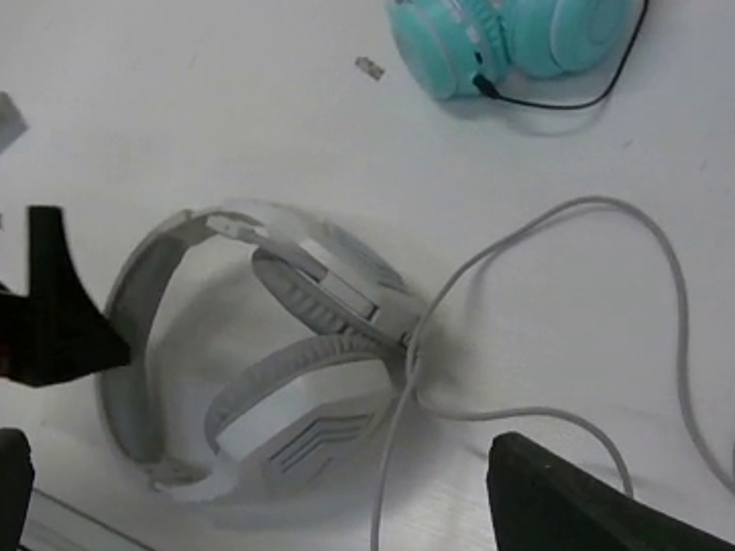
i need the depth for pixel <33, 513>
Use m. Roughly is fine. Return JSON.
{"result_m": 0.55}
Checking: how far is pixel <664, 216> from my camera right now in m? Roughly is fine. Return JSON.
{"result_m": 0.49}
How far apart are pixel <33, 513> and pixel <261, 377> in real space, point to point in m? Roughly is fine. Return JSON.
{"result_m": 0.26}
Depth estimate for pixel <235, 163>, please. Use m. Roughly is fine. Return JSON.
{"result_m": 0.63}
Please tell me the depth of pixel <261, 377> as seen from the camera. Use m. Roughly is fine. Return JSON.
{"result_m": 0.41}
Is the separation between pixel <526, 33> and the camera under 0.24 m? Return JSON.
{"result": false}
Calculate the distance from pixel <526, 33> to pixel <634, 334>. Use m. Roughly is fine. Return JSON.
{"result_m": 0.19}
